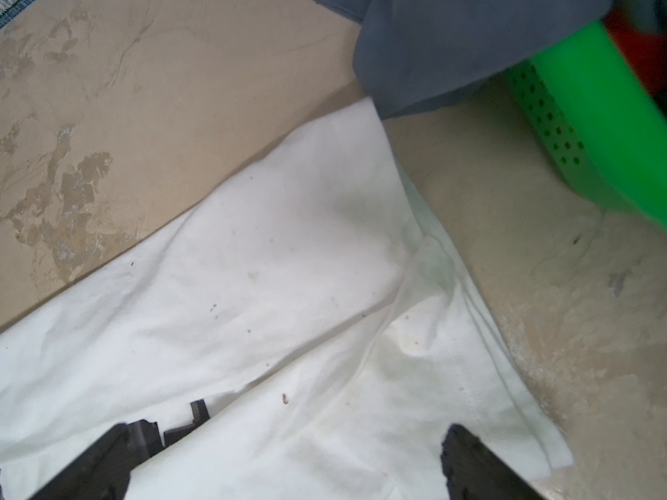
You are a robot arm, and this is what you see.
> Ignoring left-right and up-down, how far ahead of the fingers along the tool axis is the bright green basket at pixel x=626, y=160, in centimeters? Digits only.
2.7
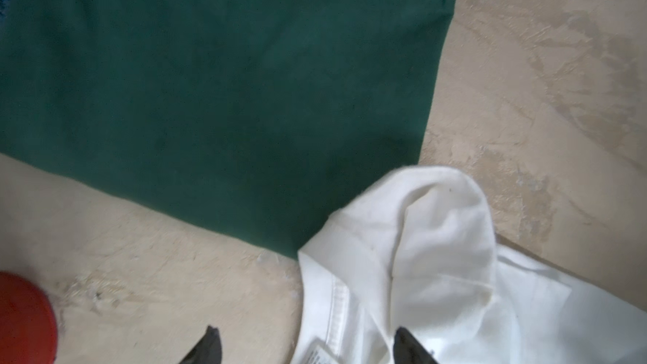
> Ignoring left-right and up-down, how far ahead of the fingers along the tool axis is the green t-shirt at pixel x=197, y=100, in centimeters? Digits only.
11.3
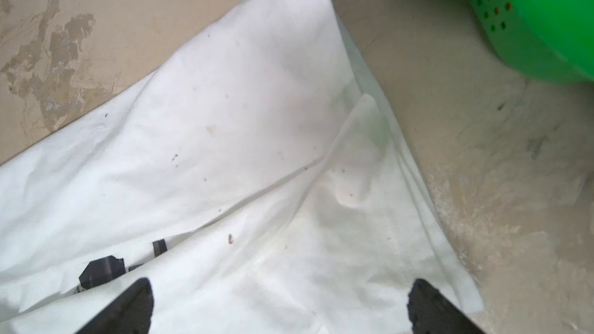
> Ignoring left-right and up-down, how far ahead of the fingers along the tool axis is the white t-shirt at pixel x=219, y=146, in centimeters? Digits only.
10.8
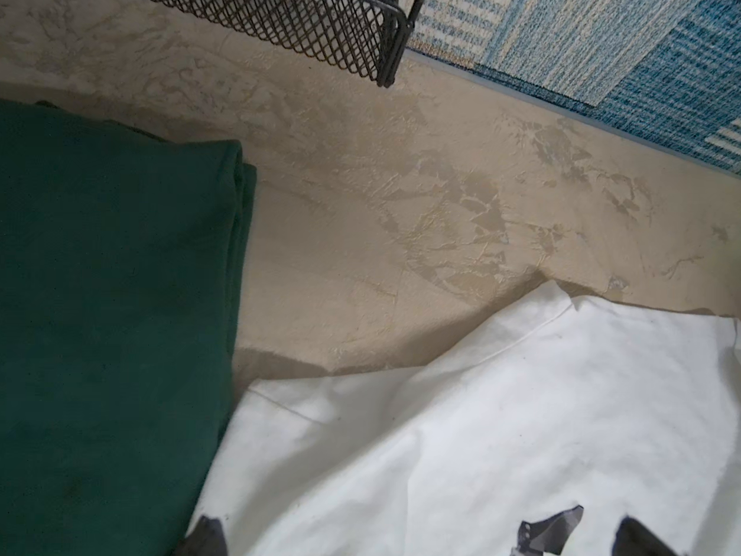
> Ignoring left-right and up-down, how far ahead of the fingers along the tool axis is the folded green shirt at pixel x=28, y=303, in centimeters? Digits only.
10.0
